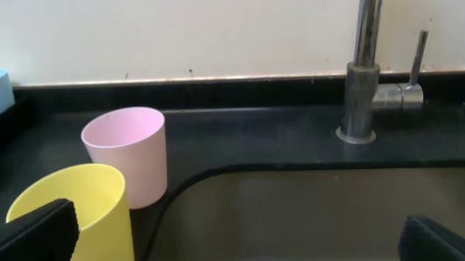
1. is the yellow cup near (89, 183) right of your jaws? Answer yes or no.
No
2. Is a rightward move of the pink cup near (130, 132) required to bring it in line with the stationary gripper? Answer yes or no.
Yes
3. Would advancing the gripper 200mm along its pointing direction leave the fingertips short of the point level with the yellow cup near (89, 183)? Answer yes or no.
No
